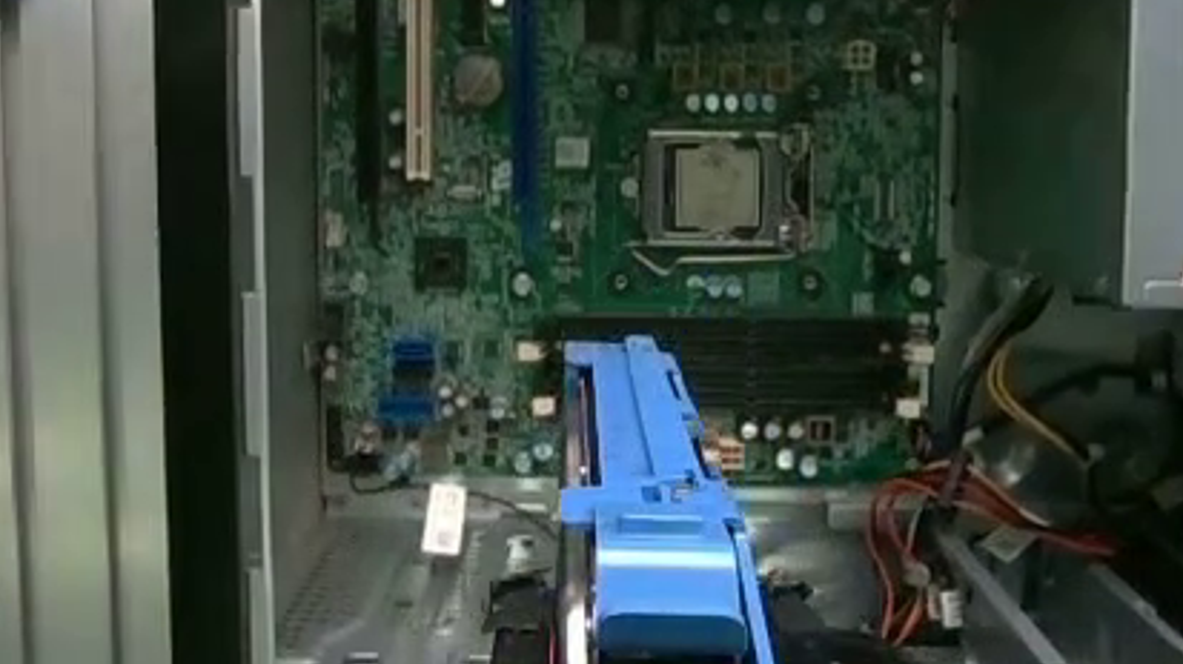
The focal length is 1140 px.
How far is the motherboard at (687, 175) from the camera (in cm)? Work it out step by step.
Physical size ≈ 24.4 cm
Endpoints: (322, 167), (938, 182)
Size in the image = √((938 − 322)² + (182 − 167)²) = 616 px
Distance = focal length × physical size / size in the image = 1140 × 24.4 / 616 = 45.2 cm
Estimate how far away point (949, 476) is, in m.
0.417
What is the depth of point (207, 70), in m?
0.296
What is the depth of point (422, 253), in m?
0.452
